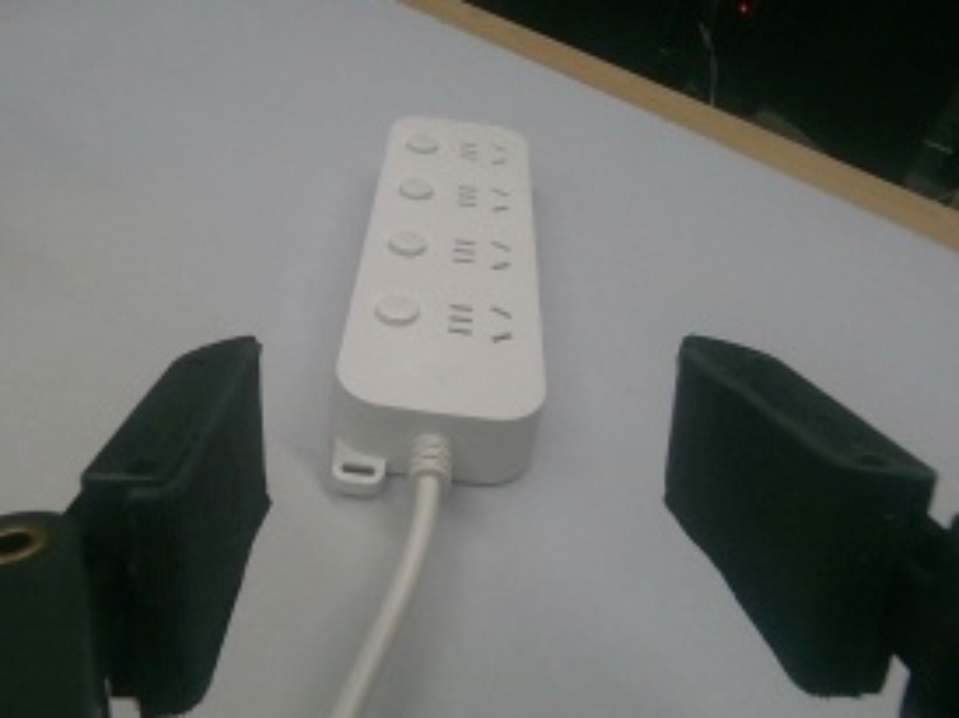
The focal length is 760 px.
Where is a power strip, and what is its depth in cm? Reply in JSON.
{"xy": [442, 337], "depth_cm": 25.3}
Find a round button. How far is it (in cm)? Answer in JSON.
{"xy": [397, 309], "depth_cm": 26.1}
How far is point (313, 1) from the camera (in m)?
0.60
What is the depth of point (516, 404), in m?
0.23
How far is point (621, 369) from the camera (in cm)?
29.8
